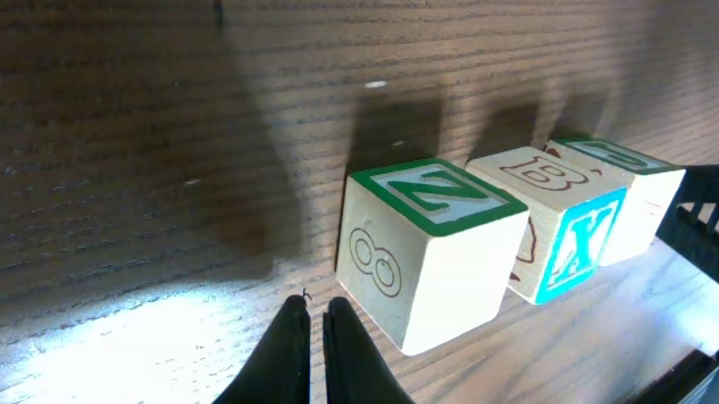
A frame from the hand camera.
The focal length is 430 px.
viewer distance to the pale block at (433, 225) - 8 cm
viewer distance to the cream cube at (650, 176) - 12 cm
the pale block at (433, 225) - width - 4 cm
